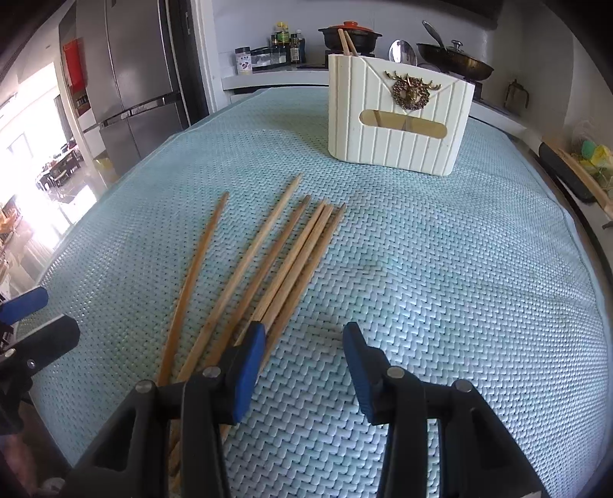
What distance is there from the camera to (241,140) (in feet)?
1.008

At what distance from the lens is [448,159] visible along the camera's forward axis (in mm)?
213

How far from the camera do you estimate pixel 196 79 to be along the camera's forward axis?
554 mm

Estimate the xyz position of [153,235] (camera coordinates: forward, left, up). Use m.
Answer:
(0.191, 0.142, 0.028)

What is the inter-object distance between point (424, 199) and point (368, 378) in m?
0.187

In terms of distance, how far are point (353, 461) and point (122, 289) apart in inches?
8.01

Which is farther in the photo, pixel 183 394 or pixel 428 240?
pixel 428 240

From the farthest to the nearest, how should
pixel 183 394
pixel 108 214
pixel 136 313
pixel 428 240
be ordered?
1. pixel 108 214
2. pixel 428 240
3. pixel 136 313
4. pixel 183 394

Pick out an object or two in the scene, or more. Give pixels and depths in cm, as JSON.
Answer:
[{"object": "ribbed cream utensil holder", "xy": [398, 118], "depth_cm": 19.2}]

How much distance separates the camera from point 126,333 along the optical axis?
129 mm

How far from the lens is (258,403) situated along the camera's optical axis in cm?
10.5

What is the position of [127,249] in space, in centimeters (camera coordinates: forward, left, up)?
(18.1, 16.9, 1.5)

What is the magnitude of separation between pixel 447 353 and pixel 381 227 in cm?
10.7

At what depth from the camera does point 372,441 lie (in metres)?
0.090

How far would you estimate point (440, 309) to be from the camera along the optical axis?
134mm

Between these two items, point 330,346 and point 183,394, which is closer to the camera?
point 183,394

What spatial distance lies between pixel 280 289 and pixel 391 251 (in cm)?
8.5

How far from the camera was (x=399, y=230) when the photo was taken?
17.7 centimetres
